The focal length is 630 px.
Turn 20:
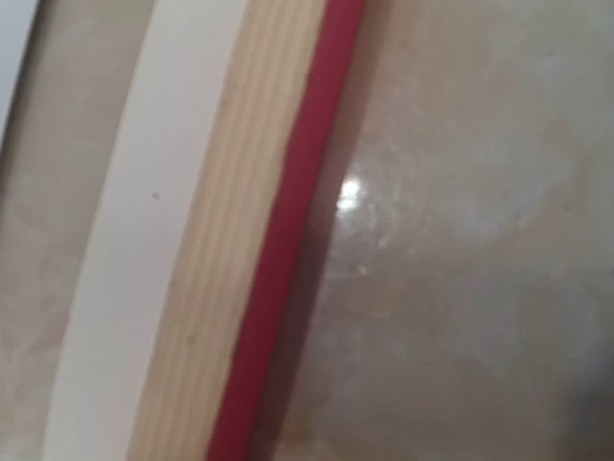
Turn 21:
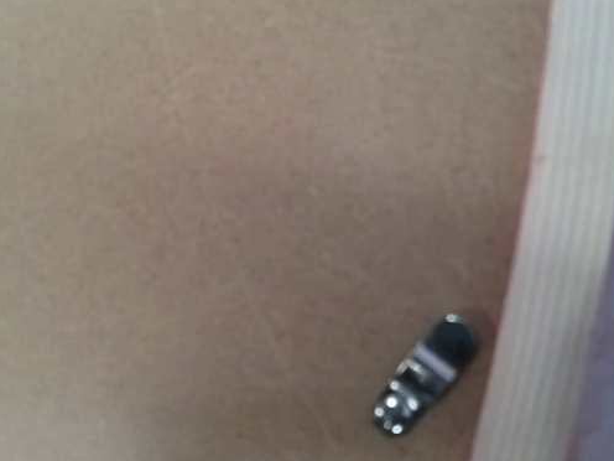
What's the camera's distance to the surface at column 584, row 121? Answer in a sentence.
The image puts the surface at column 584, row 121 at a depth of 9.2 centimeters.
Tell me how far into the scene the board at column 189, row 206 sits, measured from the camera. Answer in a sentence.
The scene depth at the board at column 189, row 206 is 11.9 centimeters.
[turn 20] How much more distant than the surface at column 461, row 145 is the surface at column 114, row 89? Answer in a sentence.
Behind the surface at column 461, row 145, at a greater camera distance, sits the surface at column 114, row 89, by 2.2 centimeters.
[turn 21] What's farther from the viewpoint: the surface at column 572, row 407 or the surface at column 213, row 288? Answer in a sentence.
Between the surface at column 572, row 407 and the surface at column 213, row 288, the object deeper in the scene is the surface at column 213, row 288.
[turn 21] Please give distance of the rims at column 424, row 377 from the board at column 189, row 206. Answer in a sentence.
A straight line from the rims at column 424, row 377 to the board at column 189, row 206 would be 5.4 centimeters long.
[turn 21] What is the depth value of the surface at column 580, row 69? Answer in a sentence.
From where the picture was taken, the surface at column 580, row 69 is about 9.3 centimeters away.
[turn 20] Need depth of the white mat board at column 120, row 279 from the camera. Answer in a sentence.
The scene depth at the white mat board at column 120, row 279 is 12.6 centimeters.
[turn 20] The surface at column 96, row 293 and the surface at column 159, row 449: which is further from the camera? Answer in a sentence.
From the camera's viewpoint, the farther of the surface at column 96, row 293 and the surface at column 159, row 449 is the surface at column 96, row 293.
